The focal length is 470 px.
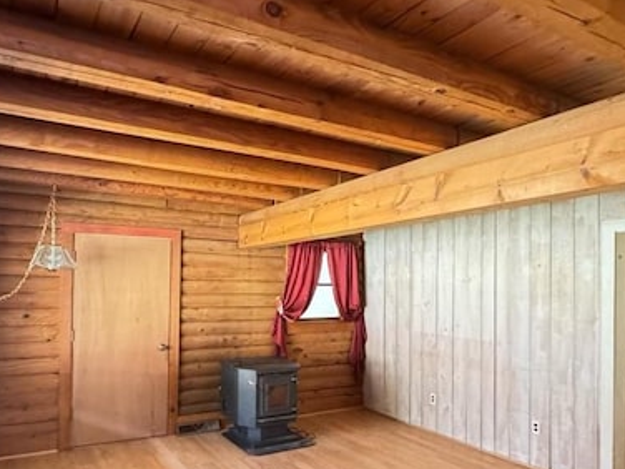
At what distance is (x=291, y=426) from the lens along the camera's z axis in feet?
15.2

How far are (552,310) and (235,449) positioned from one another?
9.76 ft

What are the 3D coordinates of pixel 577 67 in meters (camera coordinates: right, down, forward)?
(1.14, -0.70, 2.18)

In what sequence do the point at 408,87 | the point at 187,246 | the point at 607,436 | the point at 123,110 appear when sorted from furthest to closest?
the point at 187,246, the point at 607,436, the point at 123,110, the point at 408,87

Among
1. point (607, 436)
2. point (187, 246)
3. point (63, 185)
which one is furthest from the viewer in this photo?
point (187, 246)

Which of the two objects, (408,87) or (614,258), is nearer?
(408,87)

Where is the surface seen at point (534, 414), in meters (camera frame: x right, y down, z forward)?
(1.82, 1.49, 3.78)

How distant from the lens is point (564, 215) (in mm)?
3754

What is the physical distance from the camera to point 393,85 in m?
2.02

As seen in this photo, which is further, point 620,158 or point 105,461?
point 105,461

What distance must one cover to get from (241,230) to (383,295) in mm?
1816

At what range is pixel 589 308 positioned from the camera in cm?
351

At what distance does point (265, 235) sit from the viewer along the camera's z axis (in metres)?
4.57

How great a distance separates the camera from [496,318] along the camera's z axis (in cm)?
416

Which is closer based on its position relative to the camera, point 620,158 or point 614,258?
point 620,158

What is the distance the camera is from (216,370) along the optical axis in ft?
16.1

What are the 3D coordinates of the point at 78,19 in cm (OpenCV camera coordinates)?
(-83, -75, 176)

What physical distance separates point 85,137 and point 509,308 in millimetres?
3483

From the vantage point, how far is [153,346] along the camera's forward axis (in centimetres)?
454

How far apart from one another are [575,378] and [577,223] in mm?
1170

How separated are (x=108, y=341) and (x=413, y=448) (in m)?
3.03

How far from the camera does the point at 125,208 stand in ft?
14.9

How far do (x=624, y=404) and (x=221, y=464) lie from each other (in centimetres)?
310
